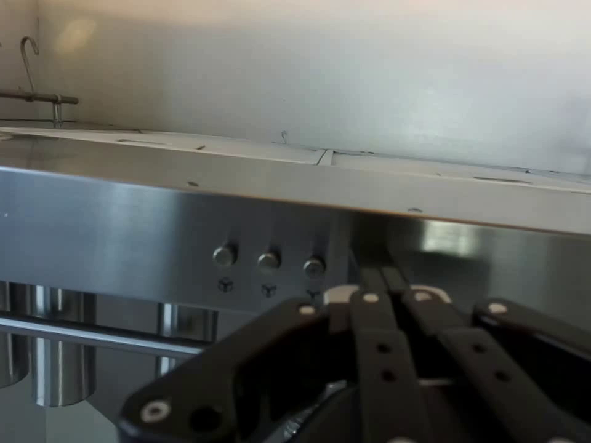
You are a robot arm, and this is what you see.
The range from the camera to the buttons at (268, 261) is 18.6 cm.
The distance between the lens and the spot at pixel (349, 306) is 12.6 cm.
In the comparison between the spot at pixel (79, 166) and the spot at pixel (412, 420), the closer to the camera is the spot at pixel (412, 420).
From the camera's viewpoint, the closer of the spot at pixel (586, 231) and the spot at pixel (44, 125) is the spot at pixel (586, 231).
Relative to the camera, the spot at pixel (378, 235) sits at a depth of 18.2 cm.
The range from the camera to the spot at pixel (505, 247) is 17.9 cm.
